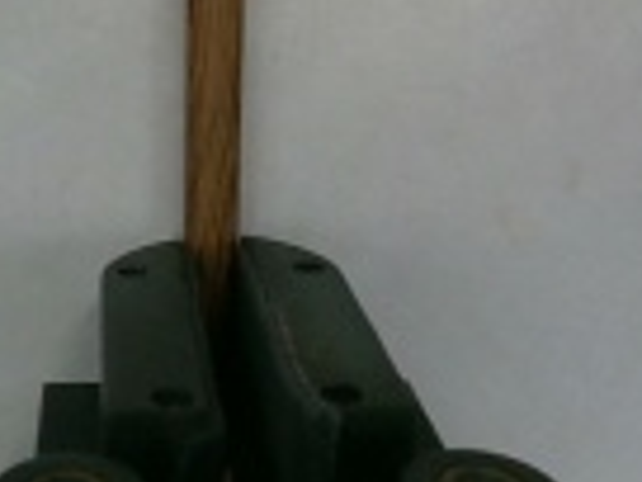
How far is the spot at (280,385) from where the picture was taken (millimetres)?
76 millimetres

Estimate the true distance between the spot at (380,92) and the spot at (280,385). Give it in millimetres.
45 millimetres

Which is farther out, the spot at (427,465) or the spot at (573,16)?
The spot at (573,16)

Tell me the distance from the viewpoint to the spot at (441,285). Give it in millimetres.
115 millimetres

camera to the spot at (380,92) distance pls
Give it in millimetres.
112 millimetres

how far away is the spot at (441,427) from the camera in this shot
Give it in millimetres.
117 millimetres

